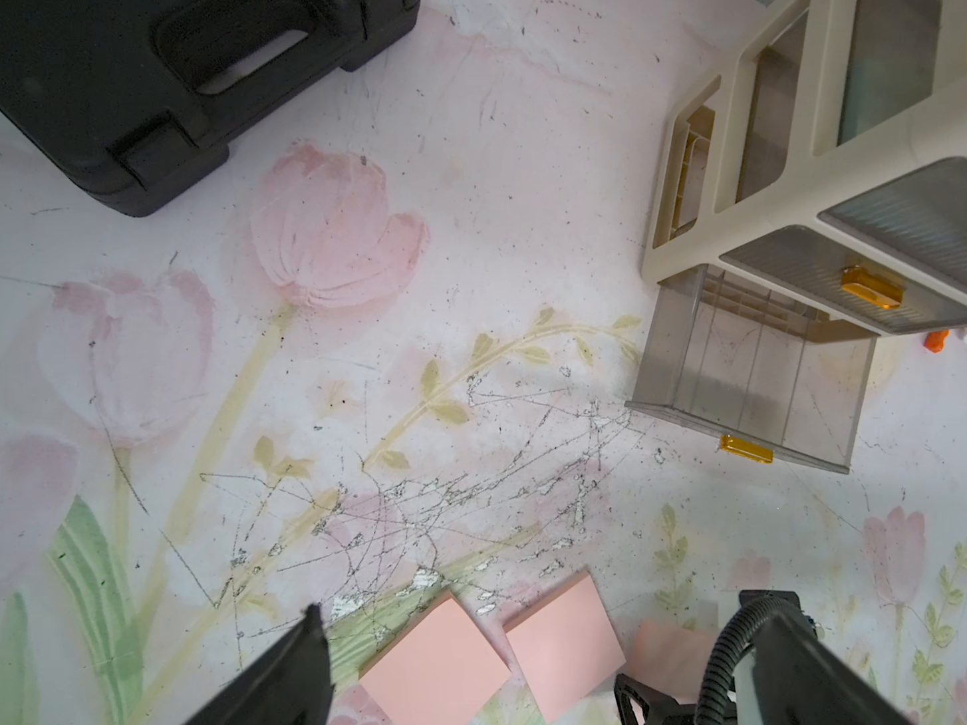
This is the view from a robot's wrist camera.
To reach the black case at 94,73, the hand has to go left.
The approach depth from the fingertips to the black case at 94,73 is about 19.5 cm.
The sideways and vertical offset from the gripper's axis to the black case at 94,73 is 21.7 cm to the left and 11.8 cm up.
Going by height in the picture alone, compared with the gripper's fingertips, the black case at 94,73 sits higher.
